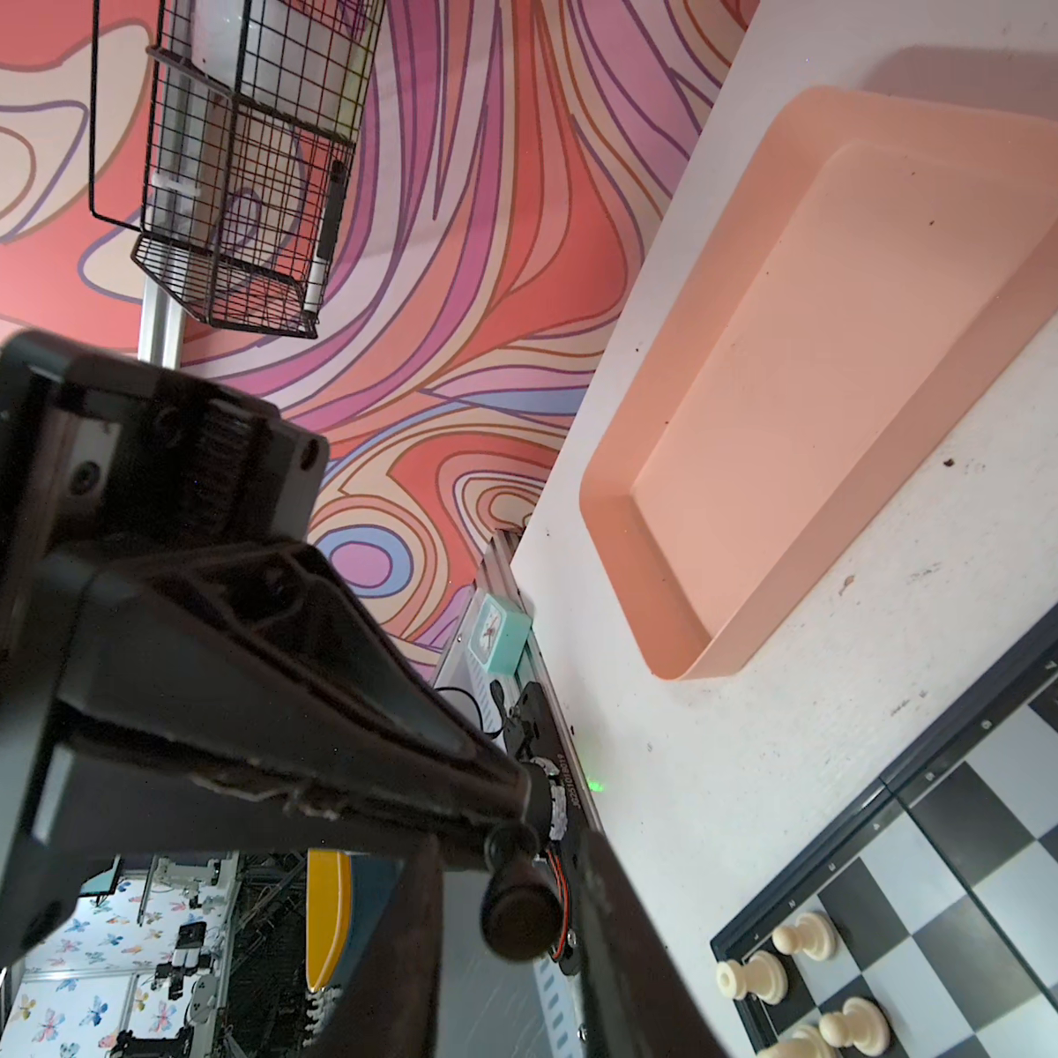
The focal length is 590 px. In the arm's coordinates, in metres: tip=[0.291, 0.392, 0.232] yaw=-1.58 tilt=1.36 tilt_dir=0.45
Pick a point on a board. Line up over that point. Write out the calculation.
Board: at (1053, 916)
Where the gripper would land: (510, 867)
Offset right in the image ~ -0.018 m, after correcting for the viewing angle (in raw pixels, the point is right of the landing spot)
Offset up in the image ~ -0.002 m
Image right, in the arm's axes = (cos(yaw), sin(yaw)) = (cos(-1.58), sin(-1.58)) = (-0.009, -1.000)
Image up, in the arm's axes = (-sin(yaw), cos(yaw)) = (1.000, -0.009)
Move = offset right * image right + offset up * image up = -0.018 * (-0.009, -1.000) + (-0.002) * (1.000, -0.009) = (-0.002, 0.018) m
New position = tip + move = (0.291, 0.392) + (-0.002, 0.018) = (0.289, 0.410) m
Length of the move = sqrt((-0.002)**2 + 0.018**2) = 0.018 m
Lined up already (within 0.02 m)? 0.018 < 0.02, so yes
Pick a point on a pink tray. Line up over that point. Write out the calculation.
Pink tray: at (917, 226)
Where the gripper would land: (510, 867)
Offset right in the image ~ 0.045 m
Offset up in the image ~ 0.259 m
Image right, in the arm's axes = (cos(yaw), sin(yaw)) = (cos(-1.58), sin(-1.58)) = (-0.009, -1.000)
Image up, in the arm's axes = (-sin(yaw), cos(yaw)) = (1.000, -0.009)
Move = offset right * image right + offset up * image up = 0.045 * (-0.009, -1.000) + 0.259 * (1.000, -0.009) = (0.259, -0.047) m
New position = tip + move = (0.291, 0.392) + (0.259, -0.047) = (0.550, 0.345) m
Length of the move = sqrt(0.259**2 + (-0.047)**2) = 0.263 m
Lined up already (within 0.02 m)? 0.263 >= 0.02, so no
